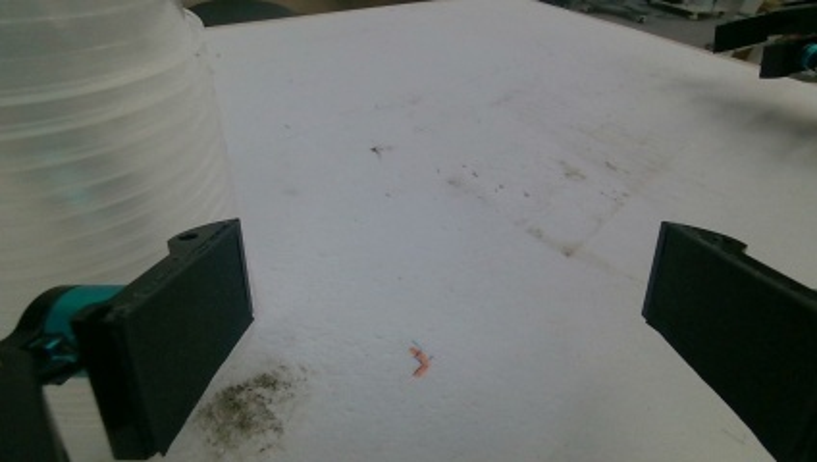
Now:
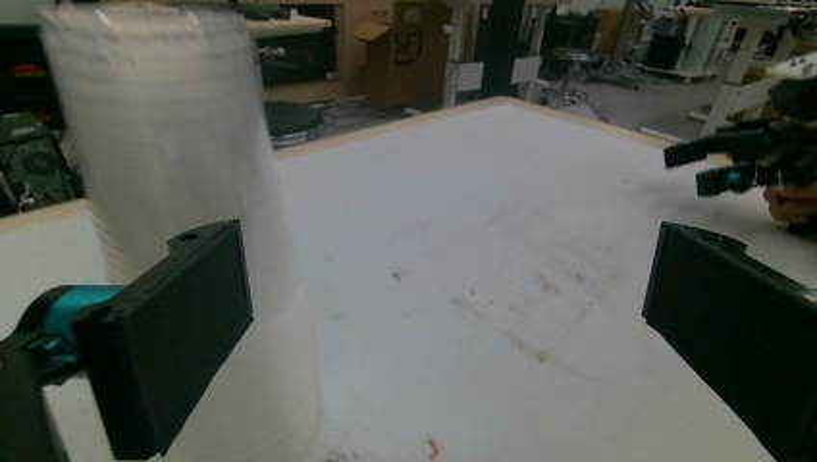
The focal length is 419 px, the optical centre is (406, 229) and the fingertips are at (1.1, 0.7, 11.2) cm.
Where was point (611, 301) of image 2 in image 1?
[651, 193]
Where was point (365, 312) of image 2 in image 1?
[332, 189]
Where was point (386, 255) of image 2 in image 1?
[363, 128]
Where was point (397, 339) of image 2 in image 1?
[375, 222]
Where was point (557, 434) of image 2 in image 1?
[594, 344]
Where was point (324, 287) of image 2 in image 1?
[279, 159]
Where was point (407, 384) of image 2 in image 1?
[385, 277]
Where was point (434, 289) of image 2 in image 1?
[425, 168]
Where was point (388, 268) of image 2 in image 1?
[365, 142]
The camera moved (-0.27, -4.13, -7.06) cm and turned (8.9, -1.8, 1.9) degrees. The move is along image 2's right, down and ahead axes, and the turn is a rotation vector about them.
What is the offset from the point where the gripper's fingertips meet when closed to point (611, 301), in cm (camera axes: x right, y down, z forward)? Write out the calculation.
Match in image 1: (651, 193)
Lens distortion: small
With the camera's turn undone = (651, 193) rotated by (-8.9, 1.8, -1.9) degrees = (668, 250)
Shift in x = 668 - 611 = 57 px
Pixels from centre = 668 - 406 = 262 px
Depth = (focal length * move right - pixels from centre * move ahead) / shift = (419 * (-0.27) - 262 * (-7.06)) / 57 = (-113.13 - (-1849.72)) / 57 = 1736.59 / 57 = 30.5 cm
Right of the camera = (x - centre x) * depth / focal length = (611 - 406) * 30.5 / 419 = 14.9 cm
Down from the camera = (y - centre y) * depth / focal length = (301 - 229) * 30.5 / 419 = 5.2 cm
Offset = (right, down, depth) - fingertips = (14.9, 5.2, 30.5) - (1.1, 0.7, 11.2) = (13.8, 4.5, 19.3) cm
If I closed now, would that point be between the fingertips? no
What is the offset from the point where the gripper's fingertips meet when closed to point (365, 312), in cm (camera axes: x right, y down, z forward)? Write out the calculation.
Match in image 1: (332, 189)
Lens distortion: small
With the camera's turn undone = (332, 189) rotated by (-8.9, 1.8, -1.9) degrees = (345, 257)
Shift in y = 257 - 312 = -55 px
Pixels from centre = 257 - 229 = 28 px
Depth = (focal length * move down - pixels from centre * move ahead) / shift = (419 * (-4.13) - 28 * (-7.06)) / (-55) = (-1730.47 - (-197.68)) / (-55) = -1532.79 / (-55) = 27.9 cm
Right of the camera = (x - centre x) * depth / focal length = (365 - 406) * 27.9 / 419 = -2.7 cm
Down from the camera = (y - centre y) * depth / focal length = (312 - 229) * 27.9 / 419 = 5.5 cm
Offset = (right, down, depth) - fingertips = (-2.7, 5.5, 27.9) - (1.1, 0.7, 11.2) = (-3.8, 4.8, 16.7) cm
If I closed now, would that point be between the fingertips? no
